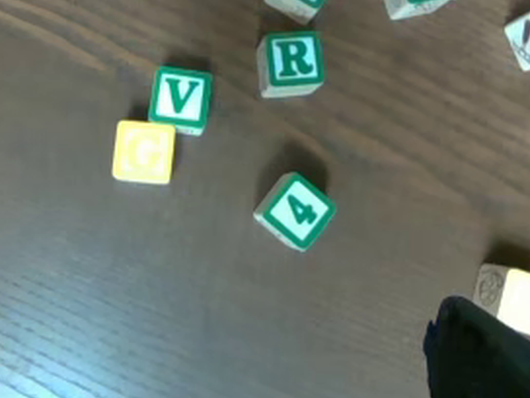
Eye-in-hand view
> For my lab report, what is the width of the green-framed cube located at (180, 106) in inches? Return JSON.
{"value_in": 1.2}
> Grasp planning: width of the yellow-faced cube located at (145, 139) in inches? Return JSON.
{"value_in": 1.2}
